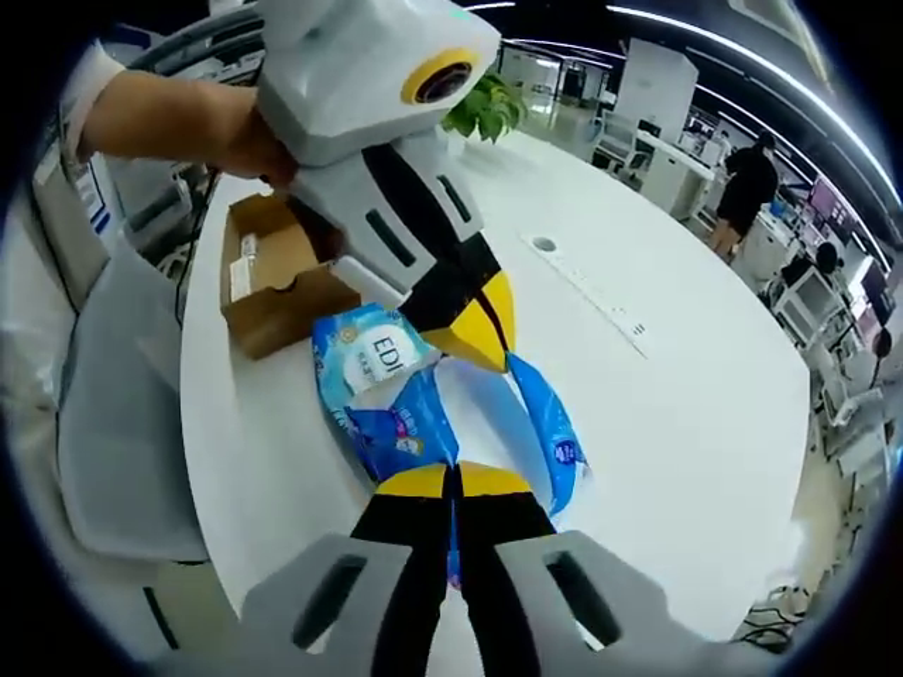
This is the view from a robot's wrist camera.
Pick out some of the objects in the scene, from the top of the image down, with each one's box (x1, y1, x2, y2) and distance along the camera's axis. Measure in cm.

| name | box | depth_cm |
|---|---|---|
| green potted plant | [442, 72, 528, 142] | 55.4 |
| gray office chair | [595, 111, 638, 173] | 227.2 |
| brown cardboard box | [220, 195, 360, 360] | 37.5 |
| white power strip | [519, 233, 652, 358] | 37.1 |
| blue wipes package | [312, 305, 588, 516] | 26.3 |

